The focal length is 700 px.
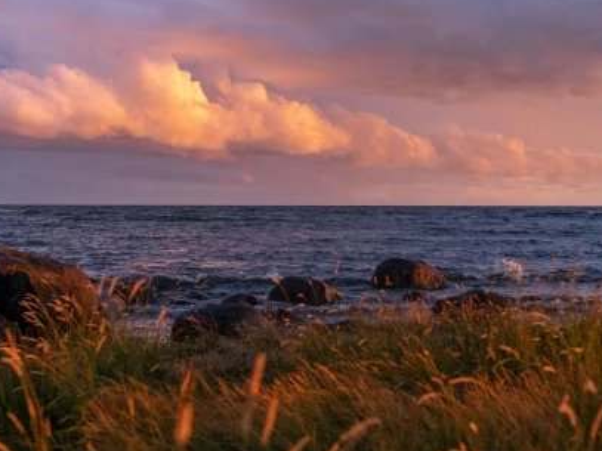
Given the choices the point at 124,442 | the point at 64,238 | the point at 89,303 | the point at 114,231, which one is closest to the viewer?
the point at 124,442

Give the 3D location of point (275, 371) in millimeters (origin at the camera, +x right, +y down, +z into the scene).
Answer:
(-248, 1443, 6933)

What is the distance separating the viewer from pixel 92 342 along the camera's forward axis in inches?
265

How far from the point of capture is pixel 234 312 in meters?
12.3

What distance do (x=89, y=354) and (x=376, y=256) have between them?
27.8 m

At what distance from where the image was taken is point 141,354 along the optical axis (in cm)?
689

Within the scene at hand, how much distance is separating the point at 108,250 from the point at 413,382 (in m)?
32.4

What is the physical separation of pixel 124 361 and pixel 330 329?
3709mm

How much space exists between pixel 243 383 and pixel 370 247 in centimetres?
3281

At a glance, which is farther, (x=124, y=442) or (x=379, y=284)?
(x=379, y=284)

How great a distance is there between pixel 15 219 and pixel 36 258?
66221 millimetres

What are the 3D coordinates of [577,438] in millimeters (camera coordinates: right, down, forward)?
(1354, 1044, 3455)

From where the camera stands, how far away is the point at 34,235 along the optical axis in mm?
46330

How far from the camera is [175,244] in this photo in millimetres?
39869

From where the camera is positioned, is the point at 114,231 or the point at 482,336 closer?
the point at 482,336

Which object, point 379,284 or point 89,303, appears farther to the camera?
point 379,284

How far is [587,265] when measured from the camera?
29.4m

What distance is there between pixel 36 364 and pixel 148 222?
65.9 metres

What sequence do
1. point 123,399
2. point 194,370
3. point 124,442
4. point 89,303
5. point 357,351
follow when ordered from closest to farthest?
point 124,442 → point 123,399 → point 194,370 → point 357,351 → point 89,303

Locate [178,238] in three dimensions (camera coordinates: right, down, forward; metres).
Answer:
(-7.93, 0.87, 45.30)

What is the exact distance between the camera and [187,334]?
10.9 m

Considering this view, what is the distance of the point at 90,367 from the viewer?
568 centimetres

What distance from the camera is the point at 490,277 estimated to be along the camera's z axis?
976 inches
